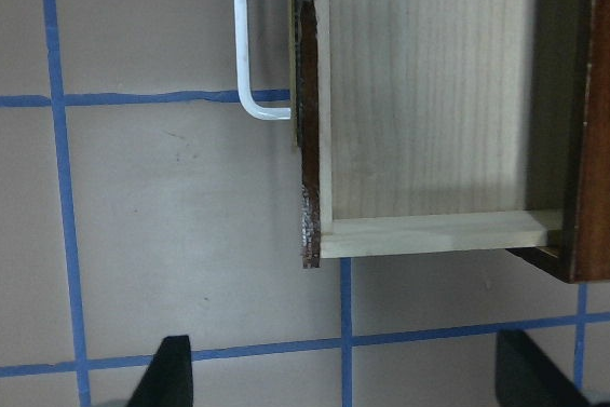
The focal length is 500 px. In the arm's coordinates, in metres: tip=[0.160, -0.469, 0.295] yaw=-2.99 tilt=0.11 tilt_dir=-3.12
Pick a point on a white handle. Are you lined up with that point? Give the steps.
White handle: pixel (266, 113)
Spot straight below the gripper: (277, 188)
Gap right in the image ≈ -0.011 m
Gap up in the image ≈ 0.068 m
Image right, in the arm's axes = (cos(yaw), sin(yaw)) = (cos(-2.99), sin(-2.99)) = (-0.989, -0.151)
Image up, in the arm's axes = (-sin(yaw), cos(yaw)) = (0.151, -0.989)
Move = gap right × image right + gap up × image up = -0.011 × (-0.989, -0.151) + 0.068 × (0.151, -0.989) = (0.021, -0.066) m
Target = tip + move = (0.160, -0.469) + (0.021, -0.066) = (0.181, -0.535) m
Length of the move = √(0.021² + (-0.066)²) = 0.069 m
Lined up (within 0.02 m)? 0.069 ≥ 0.02, so no
